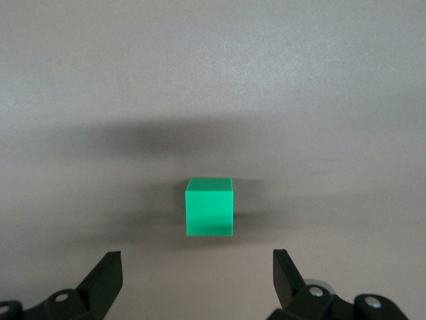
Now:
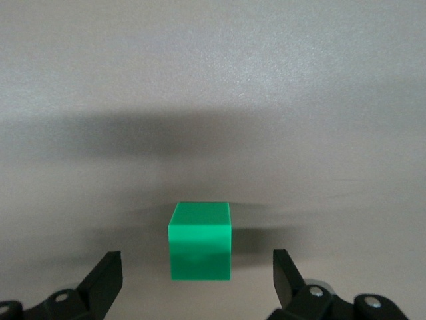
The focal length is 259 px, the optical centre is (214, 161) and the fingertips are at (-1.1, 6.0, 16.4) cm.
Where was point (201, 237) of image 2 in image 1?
[210, 202]
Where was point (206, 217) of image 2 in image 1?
[214, 187]
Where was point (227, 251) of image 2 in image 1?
[231, 213]
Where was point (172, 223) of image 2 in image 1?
[188, 190]
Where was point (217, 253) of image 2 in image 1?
[223, 214]
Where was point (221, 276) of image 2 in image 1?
[226, 231]
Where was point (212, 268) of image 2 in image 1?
[218, 225]
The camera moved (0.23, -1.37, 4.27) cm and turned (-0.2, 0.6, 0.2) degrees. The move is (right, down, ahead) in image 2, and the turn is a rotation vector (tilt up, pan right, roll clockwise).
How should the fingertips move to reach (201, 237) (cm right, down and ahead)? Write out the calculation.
In image 1: (210, 202)
Lens distortion: small
Without the rotation = (210, 202) rotated by (0.2, -0.6, -0.2) degrees = (207, 201)
Parallax in y = 201 - 237 = -36 px
Pixels from centre = 201 - 161 = 40 px
Depth = (focal length * move down - pixels from centre * move ahead) / parallax = (259 * (-1.37) - 40 * 4.27) / (-36) = (-354.83 - 170.8) / (-36) = -525.63 / (-36) = 14.6 cm
Right of the camera = (x - centre x) * depth / focal length = (201 - 214) * 14.6 / 259 = -0.7 cm
Down from the camera = (y - centre y) * depth / focal length = (237 - 161) * 14.6 / 259 = 4.3 cm
From the fingertips = (right, down, depth) - fingertips = (-0.7, 4.3, 14.6) - (-1.1, 6.0, 16.4) = (0.4, -1.7, -1.8) cm
Between the fingers? no
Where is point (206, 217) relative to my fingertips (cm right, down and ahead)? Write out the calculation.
In image 1: (214, 187)
Lens distortion: small
Without the rotation = (214, 187) rotated by (0.2, -0.6, -0.2) degrees = (211, 186)
Parallax in y = 186 - 217 = -31 px
Pixels from centre = 186 - 161 = 25 px
Depth = (focal length * move down - pixels from centre * move ahead) / parallax = (259 * (-1.37) - 25 * 4.27) / (-31) = (-354.83 - 106.75) / (-31) = -461.58 / (-31) = 14.9 cm
Right of the camera = (x - centre x) * depth / focal length = (206 - 214) * 14.9 / 259 = -0.5 cm
Down from the camera = (y - centre y) * depth / focal length = (217 - 161) * 14.9 / 259 = 3.2 cm
From the fingertips = (right, down, depth) - fingertips = (-0.5, 3.2, 14.9) - (-1.1, 6.0, 16.4) = (0.6, -2.8, -1.5) cm
Between the fingers? no
